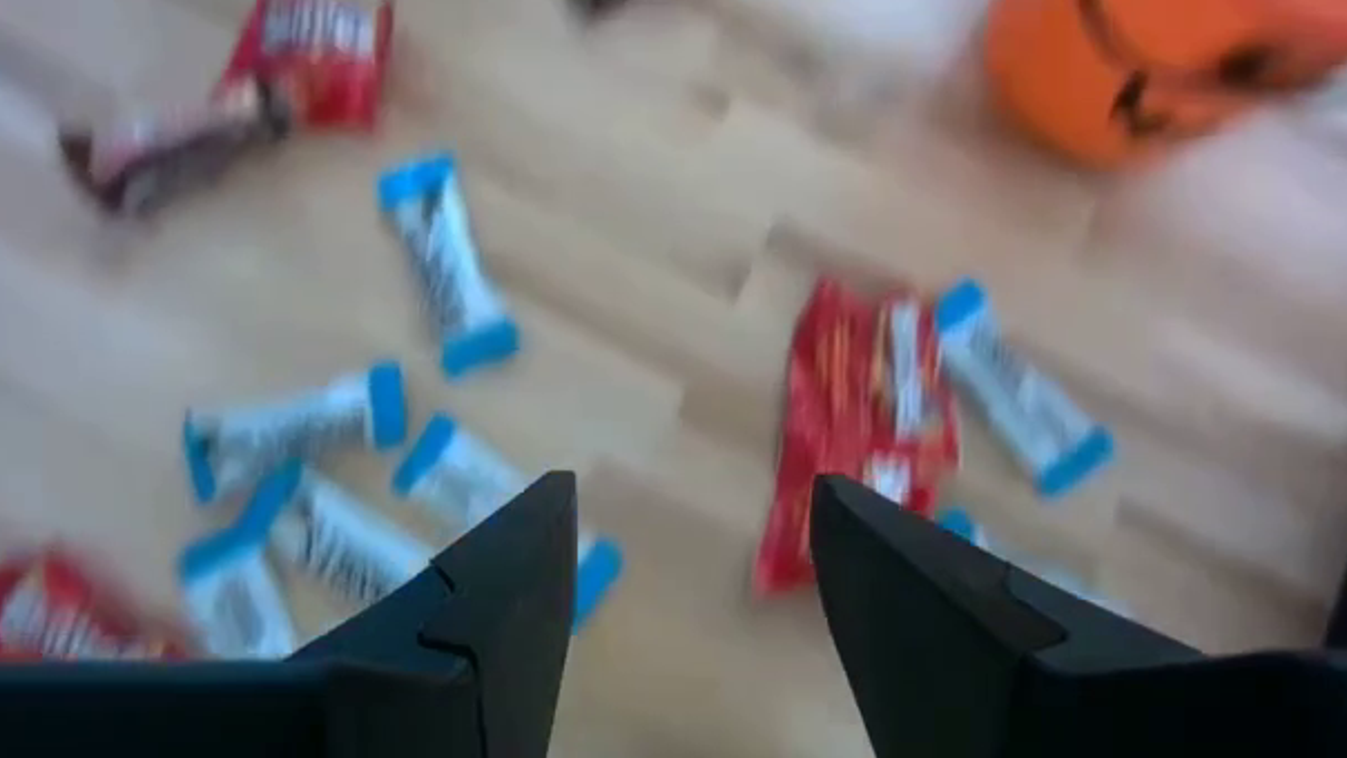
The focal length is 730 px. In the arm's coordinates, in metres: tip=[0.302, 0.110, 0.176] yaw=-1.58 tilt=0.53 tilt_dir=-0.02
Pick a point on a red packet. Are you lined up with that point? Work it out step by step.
Red packet: at (315, 41)
Going straight down, the gripper lands at: (670, 514)
Offset right in the image ≈ -0.156 m
Offset up in the image ≈ 0.203 m
Image right, in the arm's axes = (cos(yaw), sin(yaw)) = (cos(-1.58), sin(-1.58)) = (-0.009, -1.000)
Image up, in the arm's axes = (-sin(yaw), cos(yaw)) = (1.000, -0.009)
Move = offset right · image right + offset up · image up = -0.156 · (-0.009, -1.000) + 0.203 · (1.000, -0.009) = (0.204, 0.154) m
Goal = tip + move = (0.302, 0.110) + (0.204, 0.154) = (0.506, 0.264) m
Length of the move = √(0.204² + 0.154²) = 0.256 m
Lined up (within 0.02 m)? 0.256 ≥ 0.02, so no
